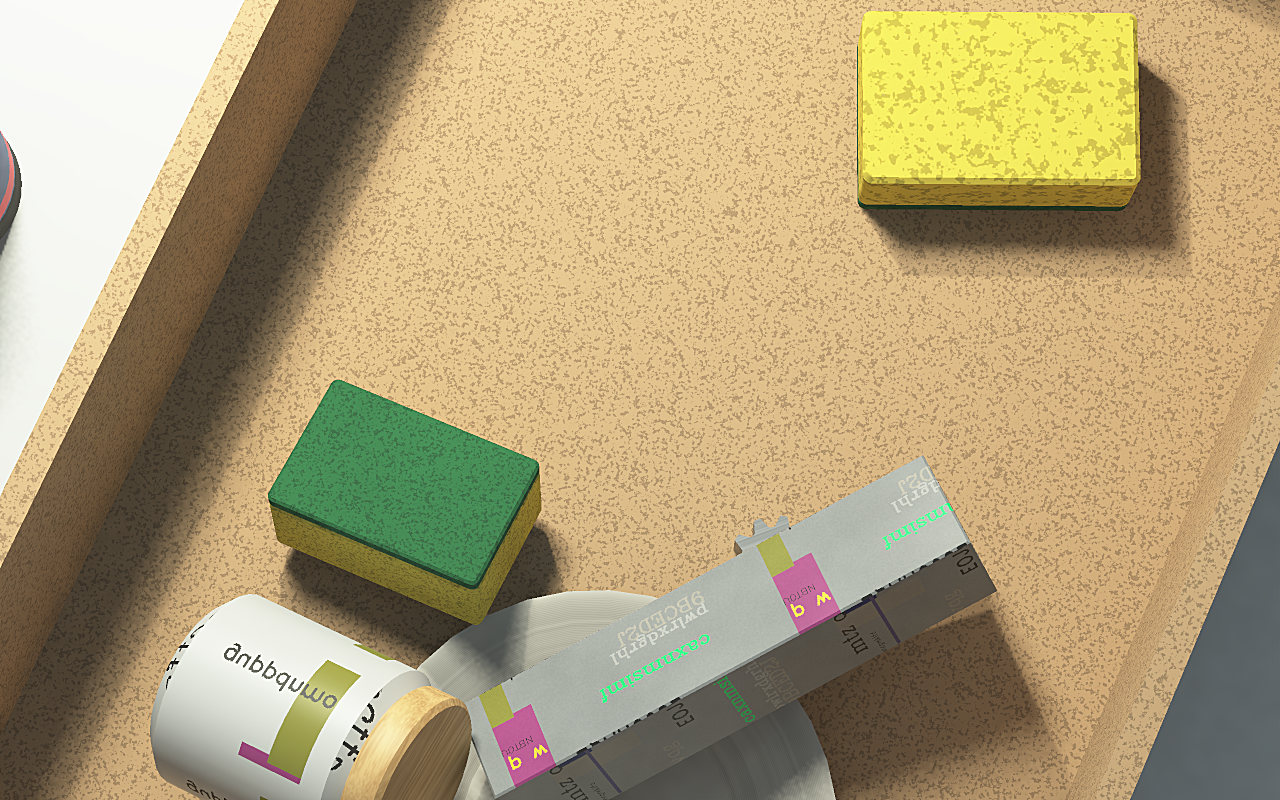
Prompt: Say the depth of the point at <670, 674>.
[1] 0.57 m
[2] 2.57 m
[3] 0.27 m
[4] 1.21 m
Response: 4

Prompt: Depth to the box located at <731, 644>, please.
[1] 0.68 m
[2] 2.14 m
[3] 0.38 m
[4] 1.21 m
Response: 4

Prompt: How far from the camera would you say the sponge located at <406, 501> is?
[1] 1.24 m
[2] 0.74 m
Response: 1

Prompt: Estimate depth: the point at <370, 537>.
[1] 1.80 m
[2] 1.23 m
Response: 2

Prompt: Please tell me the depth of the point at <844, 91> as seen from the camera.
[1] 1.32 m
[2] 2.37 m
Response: 1

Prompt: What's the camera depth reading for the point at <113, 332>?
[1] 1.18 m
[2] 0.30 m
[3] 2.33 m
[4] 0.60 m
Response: 1

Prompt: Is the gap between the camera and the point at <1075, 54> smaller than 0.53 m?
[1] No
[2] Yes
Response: 1

